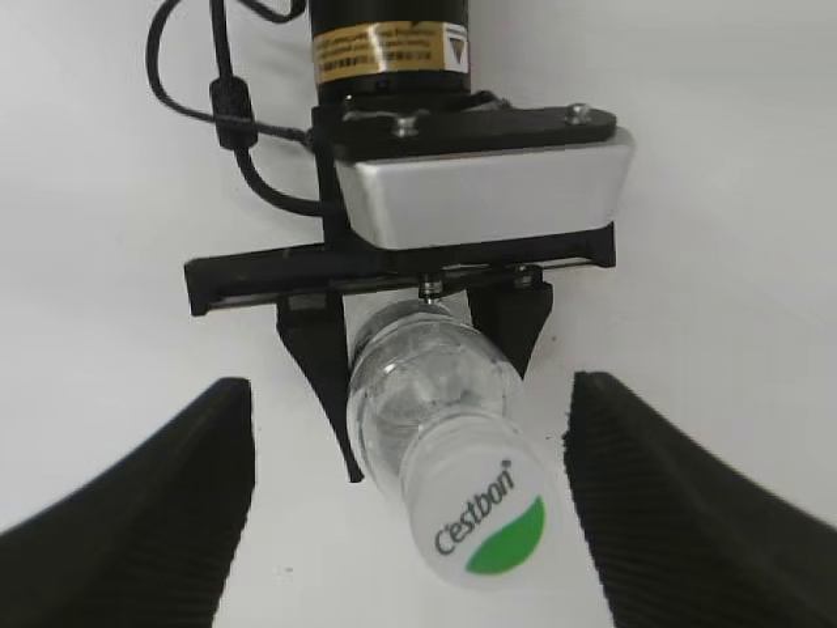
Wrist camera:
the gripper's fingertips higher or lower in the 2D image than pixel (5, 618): higher
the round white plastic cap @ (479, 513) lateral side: right
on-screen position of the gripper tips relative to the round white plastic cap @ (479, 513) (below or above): above
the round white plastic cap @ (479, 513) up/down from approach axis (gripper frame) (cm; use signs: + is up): -2.0
